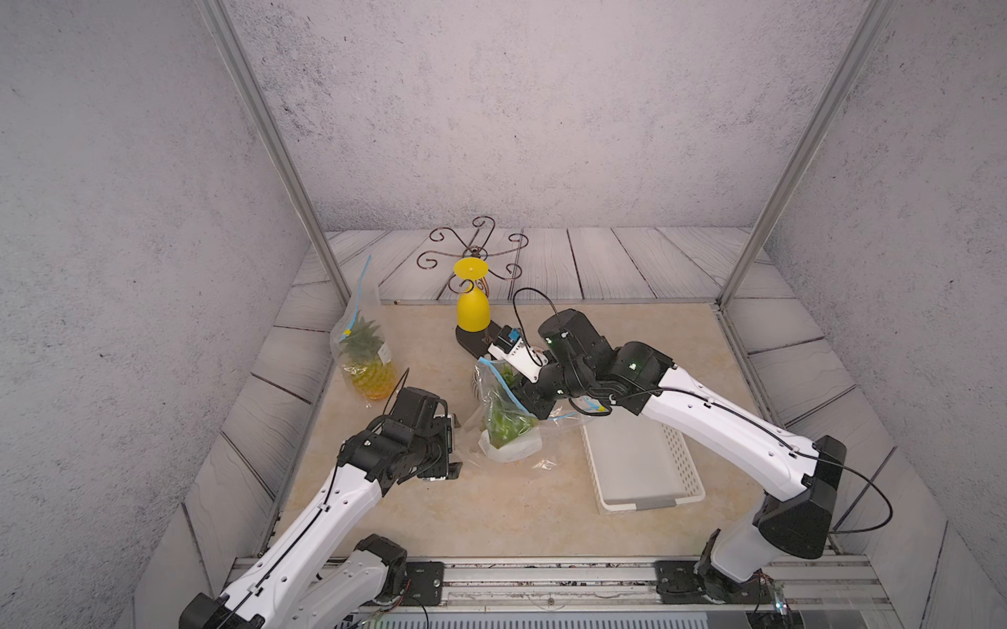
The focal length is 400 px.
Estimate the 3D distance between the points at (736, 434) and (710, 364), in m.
0.701
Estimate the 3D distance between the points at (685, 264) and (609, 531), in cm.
77.4
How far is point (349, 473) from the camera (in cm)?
51.6
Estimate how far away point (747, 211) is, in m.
1.037
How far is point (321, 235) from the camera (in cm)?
106.7
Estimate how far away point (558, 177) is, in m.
0.970
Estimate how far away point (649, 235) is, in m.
1.100
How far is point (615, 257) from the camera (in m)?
1.155
